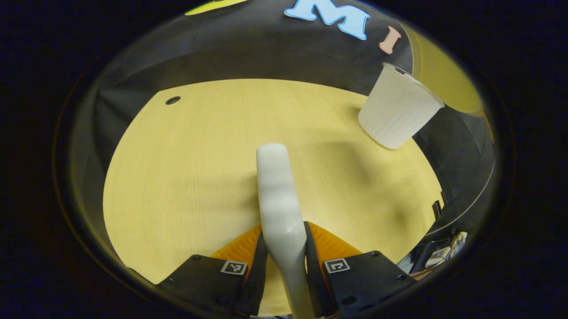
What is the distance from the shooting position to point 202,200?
18.2cm

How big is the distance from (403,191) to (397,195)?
1.26 inches

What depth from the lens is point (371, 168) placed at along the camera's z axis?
281mm

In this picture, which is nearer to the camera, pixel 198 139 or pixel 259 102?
pixel 198 139

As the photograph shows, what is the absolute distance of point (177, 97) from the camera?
0.309 m

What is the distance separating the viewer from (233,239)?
161 mm

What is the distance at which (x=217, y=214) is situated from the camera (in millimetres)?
176

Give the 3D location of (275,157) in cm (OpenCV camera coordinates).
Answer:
(-0.8, -0.5, 14.4)

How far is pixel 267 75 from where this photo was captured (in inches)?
16.89

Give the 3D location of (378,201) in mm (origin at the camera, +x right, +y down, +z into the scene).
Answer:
(197, 95, 237)

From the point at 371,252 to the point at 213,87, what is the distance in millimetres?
546

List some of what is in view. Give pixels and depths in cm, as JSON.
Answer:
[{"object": "white bin", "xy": [397, 108], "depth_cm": 24.3}, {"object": "broom", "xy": [277, 195], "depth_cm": 12.4}, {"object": "desk", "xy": [186, 168], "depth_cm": 20.3}]

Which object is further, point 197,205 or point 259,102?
point 259,102

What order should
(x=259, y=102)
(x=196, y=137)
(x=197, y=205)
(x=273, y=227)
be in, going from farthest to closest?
1. (x=259, y=102)
2. (x=196, y=137)
3. (x=197, y=205)
4. (x=273, y=227)

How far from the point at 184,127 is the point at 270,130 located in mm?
194

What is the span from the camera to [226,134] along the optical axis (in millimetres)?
261

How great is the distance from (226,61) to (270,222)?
52.6 cm

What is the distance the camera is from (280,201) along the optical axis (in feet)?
0.395
